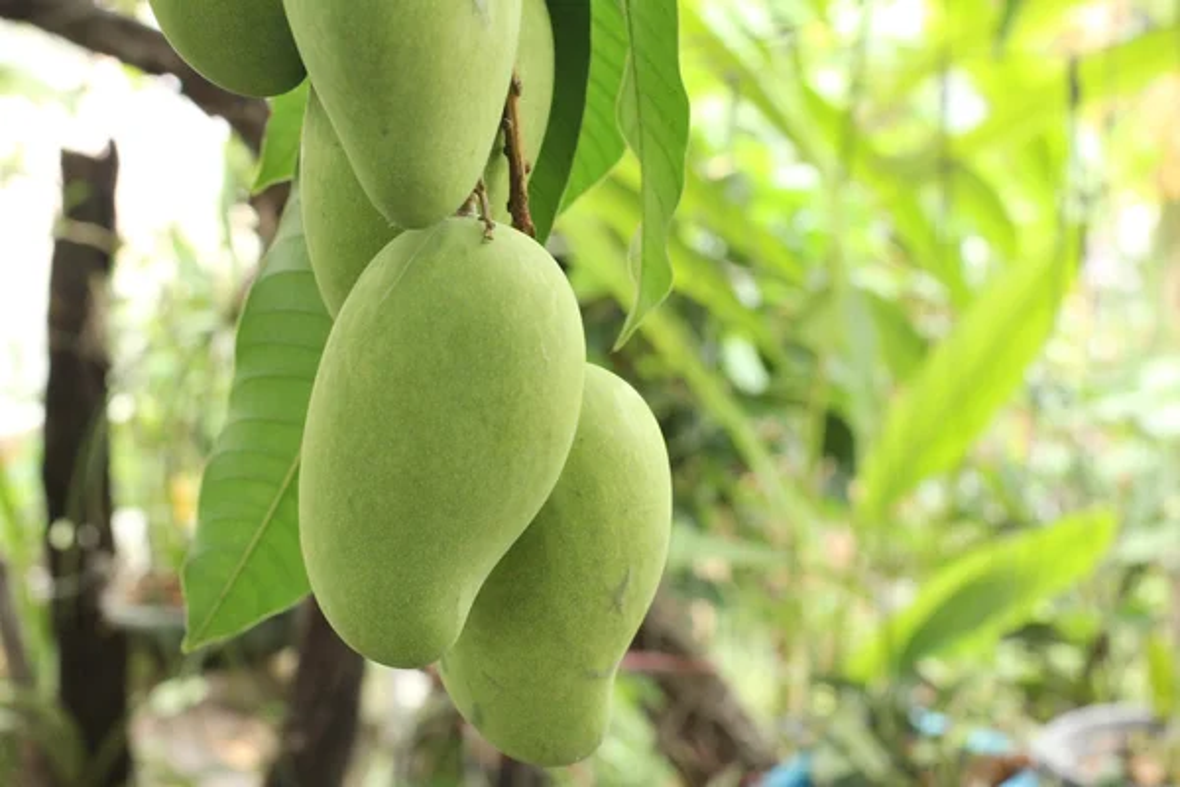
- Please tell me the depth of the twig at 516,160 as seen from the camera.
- 47.4 cm.
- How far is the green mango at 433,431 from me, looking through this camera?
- 42.4 cm.
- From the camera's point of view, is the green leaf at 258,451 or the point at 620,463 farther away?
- The green leaf at 258,451.
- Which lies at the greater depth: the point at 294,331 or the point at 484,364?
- The point at 294,331.
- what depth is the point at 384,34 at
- 40.7 cm.
